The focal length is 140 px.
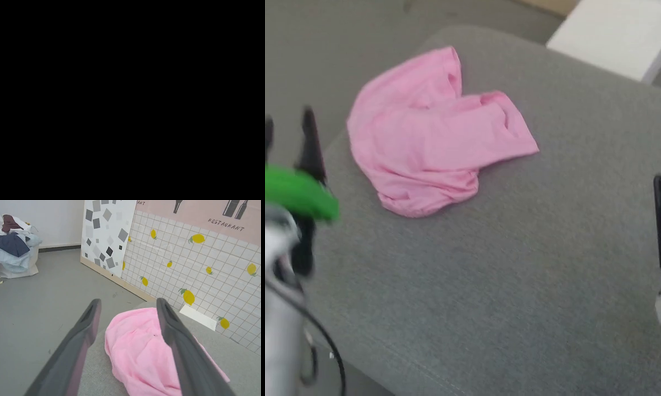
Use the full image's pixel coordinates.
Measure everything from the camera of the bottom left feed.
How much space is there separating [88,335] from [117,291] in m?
1.171

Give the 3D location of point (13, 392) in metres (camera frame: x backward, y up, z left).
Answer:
(-0.508, -0.370, 0.454)

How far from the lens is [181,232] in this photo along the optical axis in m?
0.849

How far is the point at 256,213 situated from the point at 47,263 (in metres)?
1.654

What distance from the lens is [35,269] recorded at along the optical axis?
1.188 metres

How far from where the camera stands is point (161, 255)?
971mm

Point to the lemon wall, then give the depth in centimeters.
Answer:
(227, 272), 79.2 centimeters

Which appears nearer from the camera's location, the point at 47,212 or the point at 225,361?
the point at 225,361

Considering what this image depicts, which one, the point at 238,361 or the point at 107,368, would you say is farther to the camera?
the point at 238,361

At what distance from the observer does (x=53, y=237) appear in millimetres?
1553

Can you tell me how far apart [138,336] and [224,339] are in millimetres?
301

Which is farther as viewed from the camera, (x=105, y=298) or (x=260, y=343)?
(x=105, y=298)

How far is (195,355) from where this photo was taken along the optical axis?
0.216 ft

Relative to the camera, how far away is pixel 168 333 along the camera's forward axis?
0.278 ft

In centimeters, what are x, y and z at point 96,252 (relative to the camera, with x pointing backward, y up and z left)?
(-132.0, 44.6, 32.4)

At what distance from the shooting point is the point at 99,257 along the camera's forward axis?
1.326 metres

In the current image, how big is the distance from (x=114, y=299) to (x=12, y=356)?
71.5cm

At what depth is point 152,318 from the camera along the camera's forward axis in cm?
41.4
